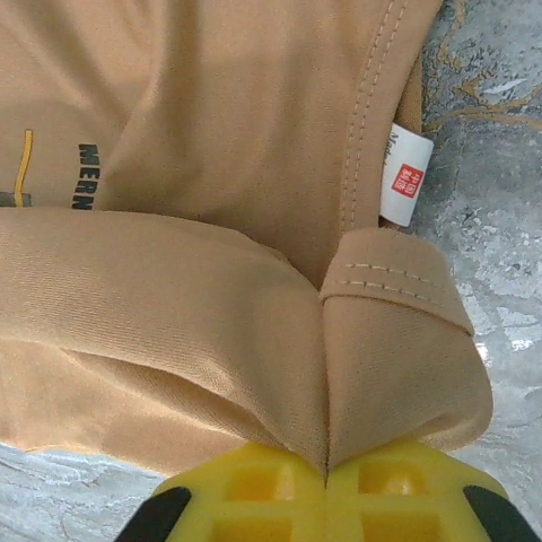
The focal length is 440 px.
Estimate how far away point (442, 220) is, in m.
0.141
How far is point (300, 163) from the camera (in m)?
0.140
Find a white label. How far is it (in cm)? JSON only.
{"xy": [408, 151], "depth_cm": 12.8}
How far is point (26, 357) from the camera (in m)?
0.148
